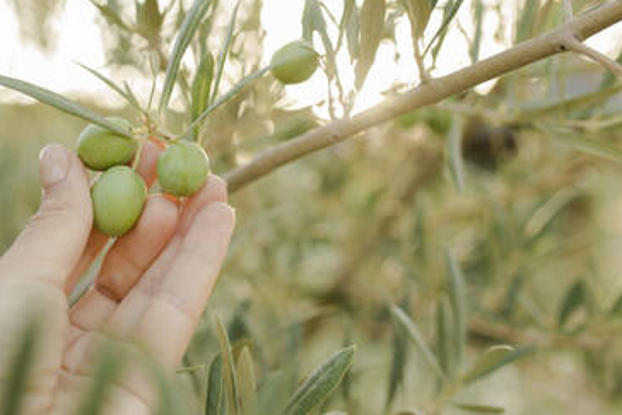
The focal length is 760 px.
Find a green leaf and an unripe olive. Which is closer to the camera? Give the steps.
Green leaf: pixel (48, 99), depth: about 25.4 cm
Unripe olive: pixel (118, 200), depth: about 29.3 cm
Depths: 25.4 < 29.3
Closer to the camera: green leaf
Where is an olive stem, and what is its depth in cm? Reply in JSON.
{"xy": [440, 89], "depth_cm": 25.8}
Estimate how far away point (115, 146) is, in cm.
29.6
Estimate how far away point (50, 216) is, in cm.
29.3
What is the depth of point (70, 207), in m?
0.295
